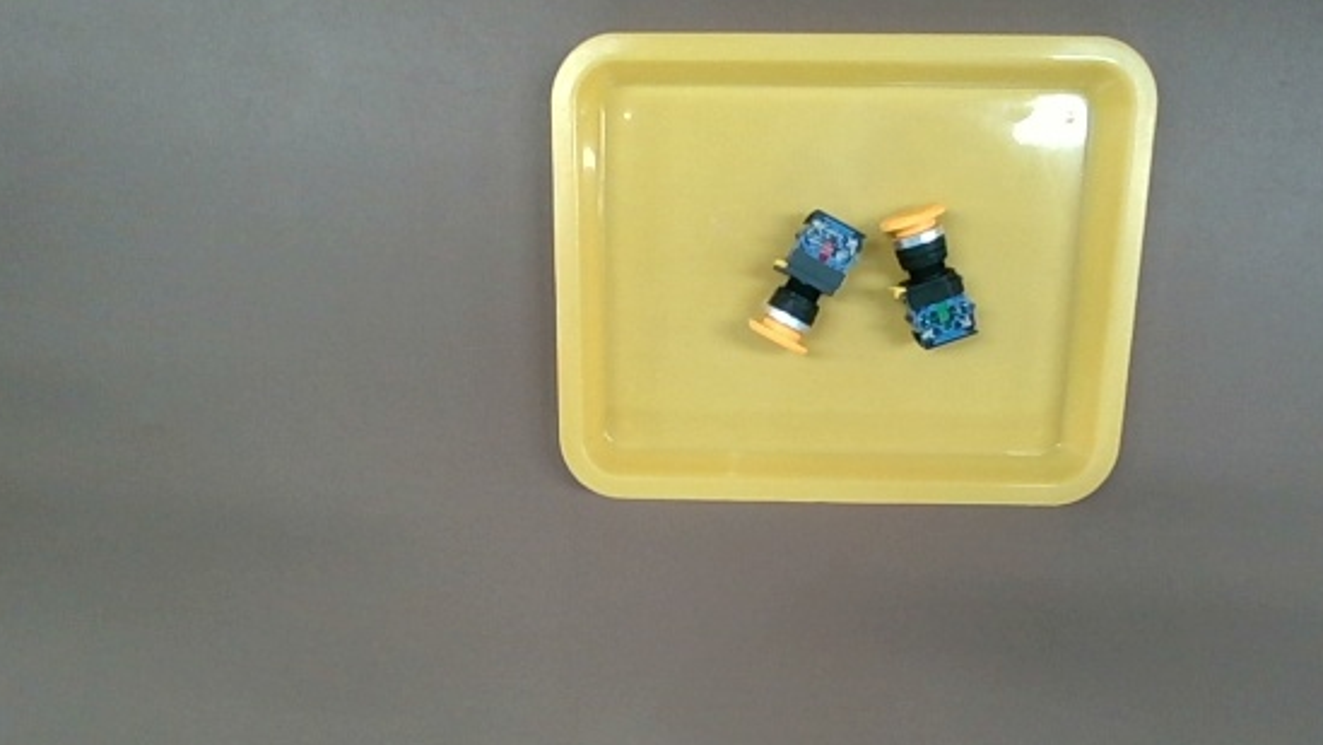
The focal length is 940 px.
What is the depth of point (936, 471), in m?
0.572
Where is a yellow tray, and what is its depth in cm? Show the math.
Pixel: (697, 141)
Opposite edges: (557, 268), (1136, 268)
Apparent size = 1136 − 557 = 579 px
True size ≈ 33.1 cm
Depth = focal length × true size / apparent size = 940 × 33.1 / 579 = 53.7 cm
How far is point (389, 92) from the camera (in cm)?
54.7
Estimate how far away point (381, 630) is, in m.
0.624
